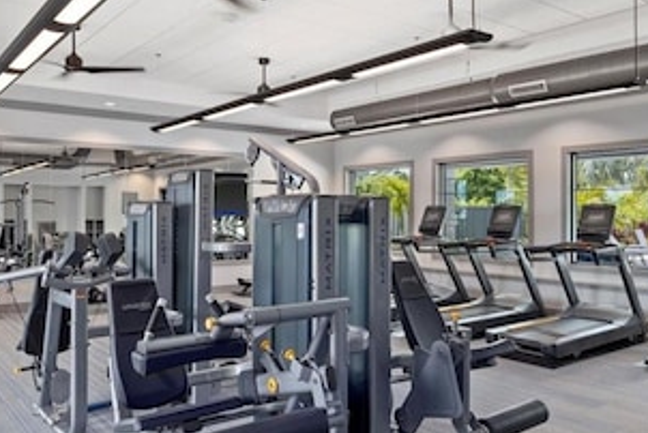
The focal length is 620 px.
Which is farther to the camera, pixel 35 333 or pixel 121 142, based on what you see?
pixel 121 142

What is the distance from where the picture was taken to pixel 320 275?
3.09 meters

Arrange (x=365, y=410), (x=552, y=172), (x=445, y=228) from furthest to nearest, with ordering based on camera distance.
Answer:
(x=445, y=228) > (x=552, y=172) > (x=365, y=410)

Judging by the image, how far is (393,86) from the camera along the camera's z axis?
29.8 feet

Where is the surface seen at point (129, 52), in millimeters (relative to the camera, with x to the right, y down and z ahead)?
(-2241, -1888, 6972)

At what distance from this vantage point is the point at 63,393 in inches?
163

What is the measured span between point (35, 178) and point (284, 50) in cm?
1192

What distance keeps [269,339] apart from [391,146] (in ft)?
24.7

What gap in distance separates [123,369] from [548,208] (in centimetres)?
652

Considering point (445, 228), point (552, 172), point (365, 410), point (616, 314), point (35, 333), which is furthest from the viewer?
point (445, 228)

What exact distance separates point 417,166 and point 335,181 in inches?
78.9

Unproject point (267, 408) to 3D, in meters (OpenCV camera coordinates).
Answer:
(-0.27, 0.90, 2.89)

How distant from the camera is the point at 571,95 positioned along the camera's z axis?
6.28 metres

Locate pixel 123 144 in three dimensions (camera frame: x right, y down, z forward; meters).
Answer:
(-3.11, -1.11, 9.38)

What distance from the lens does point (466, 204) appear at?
9705 millimetres

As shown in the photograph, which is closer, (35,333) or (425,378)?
(425,378)

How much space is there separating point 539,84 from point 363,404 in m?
4.54

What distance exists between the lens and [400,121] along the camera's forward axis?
8247 mm

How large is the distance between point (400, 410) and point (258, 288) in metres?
1.05

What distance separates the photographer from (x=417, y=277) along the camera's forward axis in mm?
3811

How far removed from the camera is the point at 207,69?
7.84 meters

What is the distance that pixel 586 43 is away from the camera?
656 cm

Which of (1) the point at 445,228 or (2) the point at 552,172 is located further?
(1) the point at 445,228
